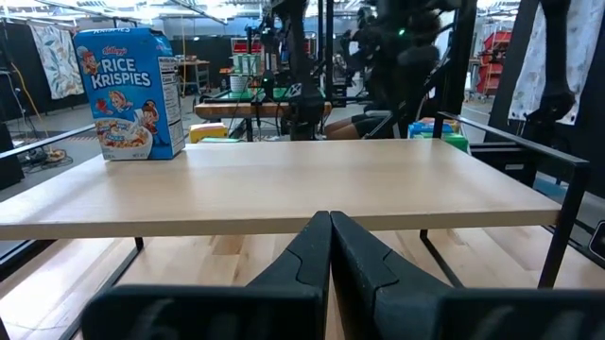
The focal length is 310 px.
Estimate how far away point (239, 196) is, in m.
0.229
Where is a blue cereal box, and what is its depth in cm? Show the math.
Position in the image: (125, 55)
Edge pixels: (89, 99), (177, 89)
Apparent size = sqrt((177 - 89)**2 + (99 - 89)**2) = 89 px
Physical size ~ 8.3 cm
Depth = focal length * physical size / apparent size = 310 * 8.3 / 89 = 28.9 cm
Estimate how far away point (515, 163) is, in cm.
79.9
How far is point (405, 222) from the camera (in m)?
0.197
